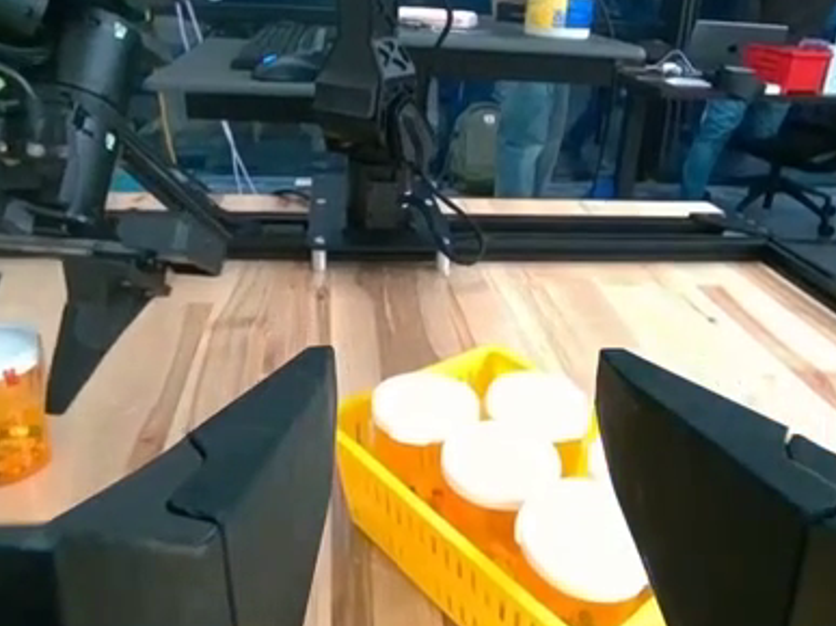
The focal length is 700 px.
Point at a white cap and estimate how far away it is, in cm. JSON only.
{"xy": [424, 402], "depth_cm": 30.0}
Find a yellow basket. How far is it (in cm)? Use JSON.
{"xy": [467, 586], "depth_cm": 25.0}
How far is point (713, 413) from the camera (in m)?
0.081
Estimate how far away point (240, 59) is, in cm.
120.4
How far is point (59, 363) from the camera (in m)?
0.324
